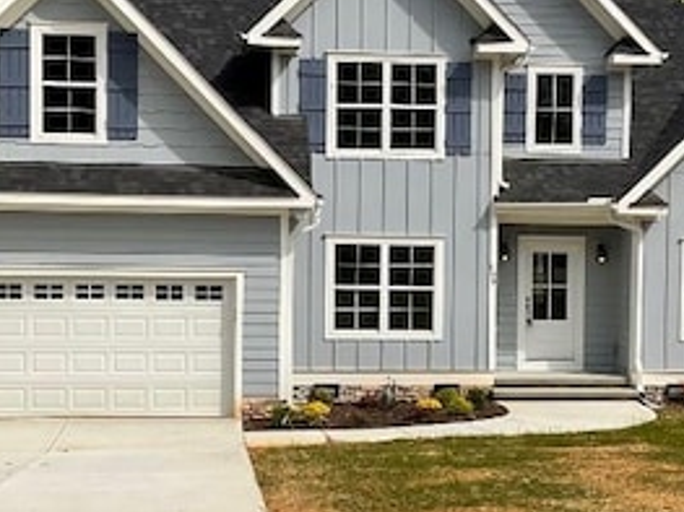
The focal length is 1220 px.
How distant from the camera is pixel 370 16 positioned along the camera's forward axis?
17.5m

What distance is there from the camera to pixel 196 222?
619 inches

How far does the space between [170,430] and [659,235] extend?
796 cm

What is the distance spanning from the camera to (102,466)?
12053 mm

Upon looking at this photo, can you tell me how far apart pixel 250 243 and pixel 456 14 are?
466cm

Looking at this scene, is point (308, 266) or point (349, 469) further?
point (308, 266)

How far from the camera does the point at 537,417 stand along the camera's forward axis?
1625 centimetres

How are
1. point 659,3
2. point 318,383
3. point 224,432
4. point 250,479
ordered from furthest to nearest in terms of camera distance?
point 659,3 > point 318,383 > point 224,432 > point 250,479

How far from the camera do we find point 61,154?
631 inches

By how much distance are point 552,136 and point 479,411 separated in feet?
16.6

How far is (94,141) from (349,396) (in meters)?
4.96

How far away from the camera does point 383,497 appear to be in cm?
1045

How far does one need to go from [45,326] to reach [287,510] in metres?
6.70

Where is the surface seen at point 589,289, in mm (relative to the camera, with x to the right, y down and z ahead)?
(3901, 536, 19089)

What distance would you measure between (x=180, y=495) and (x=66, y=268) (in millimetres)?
5736

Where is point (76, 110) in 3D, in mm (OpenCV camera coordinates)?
(-3478, -1907, 16104)

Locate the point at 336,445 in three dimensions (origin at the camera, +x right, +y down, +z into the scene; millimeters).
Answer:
(-58, 2176, 13878)

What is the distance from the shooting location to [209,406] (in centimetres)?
1581

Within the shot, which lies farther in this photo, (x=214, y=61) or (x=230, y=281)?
(x=214, y=61)

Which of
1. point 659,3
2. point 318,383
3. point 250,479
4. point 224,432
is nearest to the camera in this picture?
point 250,479

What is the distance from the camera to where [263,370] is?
622 inches

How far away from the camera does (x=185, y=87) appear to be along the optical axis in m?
16.0
